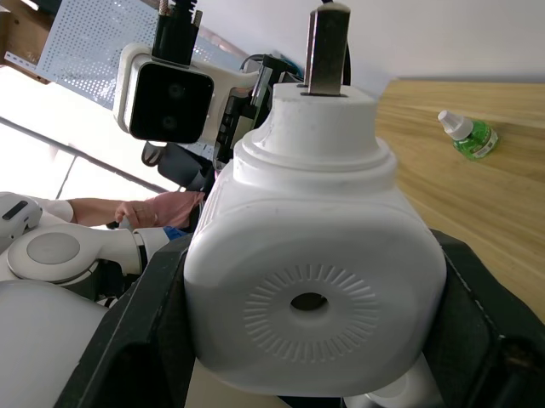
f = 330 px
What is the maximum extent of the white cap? 4.4 centimetres
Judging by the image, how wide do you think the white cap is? 2.9 centimetres
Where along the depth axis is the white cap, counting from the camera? 42.5 centimetres
